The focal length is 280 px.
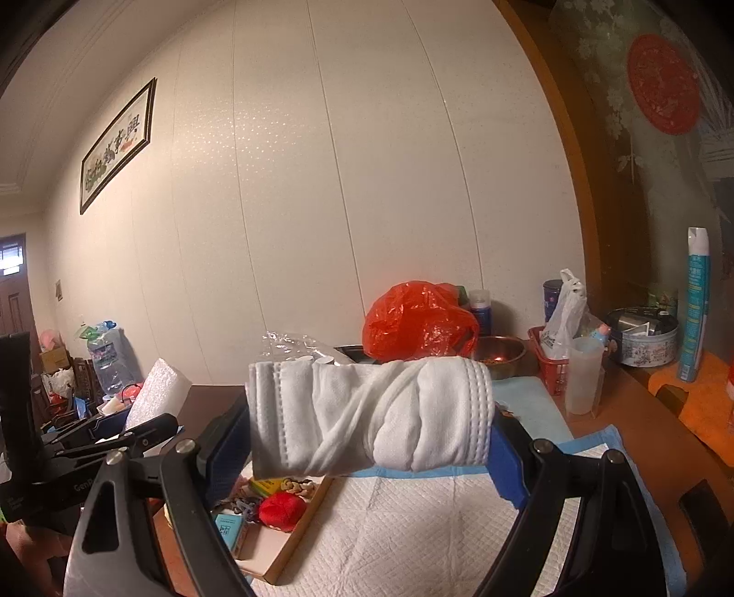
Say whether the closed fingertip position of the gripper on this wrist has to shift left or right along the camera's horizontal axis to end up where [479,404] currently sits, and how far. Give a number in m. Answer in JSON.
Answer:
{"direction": "right", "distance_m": 0.039}

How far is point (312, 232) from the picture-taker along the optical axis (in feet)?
2.998

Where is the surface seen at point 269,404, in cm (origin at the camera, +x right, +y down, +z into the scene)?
(-3.3, 3.3, 9.1)

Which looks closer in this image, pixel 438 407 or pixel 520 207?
pixel 438 407

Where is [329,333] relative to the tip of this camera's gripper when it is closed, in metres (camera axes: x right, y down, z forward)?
(-0.125, 0.042, 0.853)

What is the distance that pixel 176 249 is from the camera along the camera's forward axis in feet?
3.479

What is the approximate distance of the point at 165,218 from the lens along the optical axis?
1041 millimetres

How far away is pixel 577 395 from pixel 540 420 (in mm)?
90

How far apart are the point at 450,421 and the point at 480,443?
0.54 inches

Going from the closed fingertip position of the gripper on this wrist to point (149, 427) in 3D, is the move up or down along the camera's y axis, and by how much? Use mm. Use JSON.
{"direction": "down", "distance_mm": 46}

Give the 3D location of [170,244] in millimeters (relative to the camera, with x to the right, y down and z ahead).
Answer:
(-902, -306, 1064)

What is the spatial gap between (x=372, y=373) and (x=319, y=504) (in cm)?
39.3

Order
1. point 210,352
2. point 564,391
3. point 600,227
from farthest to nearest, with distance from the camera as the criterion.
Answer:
point 210,352
point 600,227
point 564,391

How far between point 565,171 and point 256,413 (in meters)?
1.045

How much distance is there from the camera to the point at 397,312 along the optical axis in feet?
2.221

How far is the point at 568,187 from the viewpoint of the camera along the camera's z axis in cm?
69.0

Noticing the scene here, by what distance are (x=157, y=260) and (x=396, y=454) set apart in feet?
4.859

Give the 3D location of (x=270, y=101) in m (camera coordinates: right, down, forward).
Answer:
(-0.364, -0.806, 0.827)

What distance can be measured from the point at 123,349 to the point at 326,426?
193.8 cm

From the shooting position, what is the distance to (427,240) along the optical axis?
2.765 ft

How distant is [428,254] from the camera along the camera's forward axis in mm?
852

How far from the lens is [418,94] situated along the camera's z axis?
728 millimetres

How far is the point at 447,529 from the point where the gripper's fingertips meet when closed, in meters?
0.319

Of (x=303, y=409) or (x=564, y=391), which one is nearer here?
(x=303, y=409)

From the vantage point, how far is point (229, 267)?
1015 mm

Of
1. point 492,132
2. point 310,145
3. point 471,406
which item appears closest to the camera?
point 471,406

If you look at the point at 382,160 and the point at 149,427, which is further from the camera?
the point at 382,160
